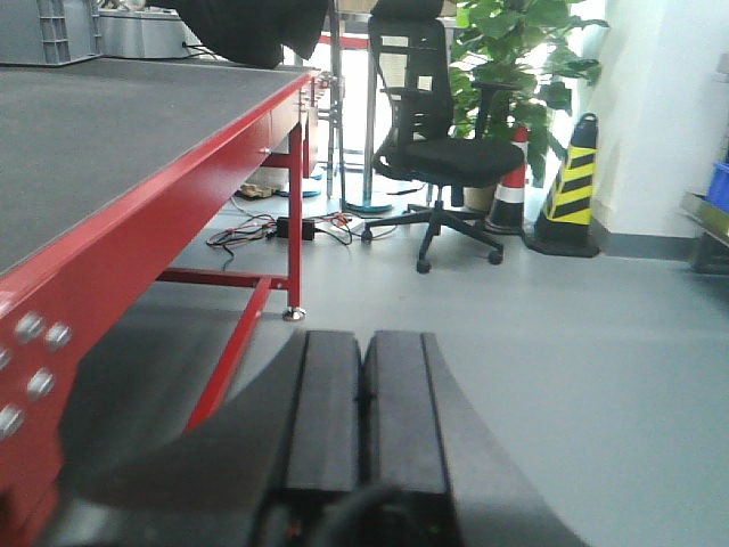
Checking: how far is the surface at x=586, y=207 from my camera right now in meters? 2.51 m.
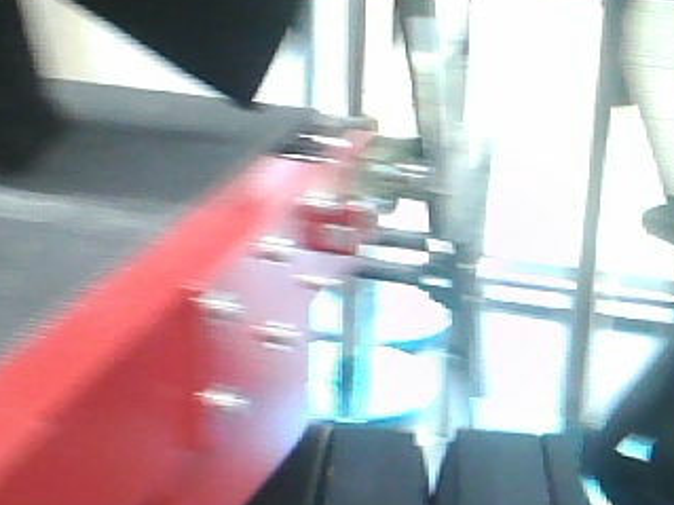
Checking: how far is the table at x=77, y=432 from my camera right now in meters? 0.42 m.
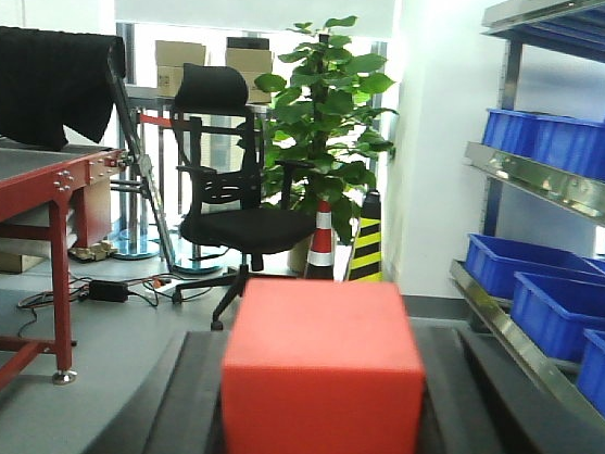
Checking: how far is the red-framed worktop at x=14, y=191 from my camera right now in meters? 1.53 m.
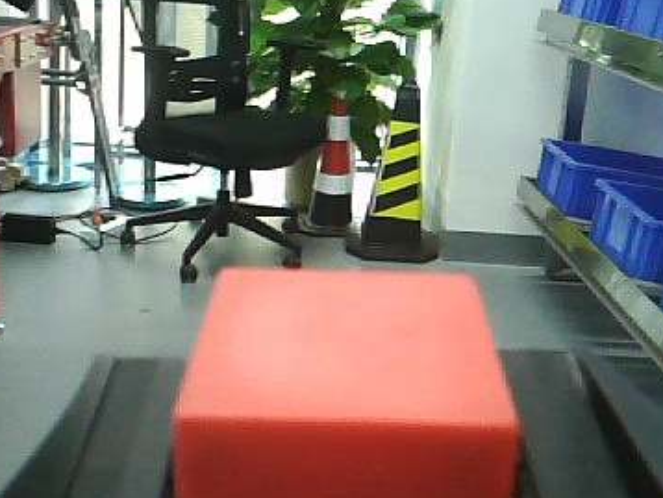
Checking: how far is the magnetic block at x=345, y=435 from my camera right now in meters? 0.08 m.
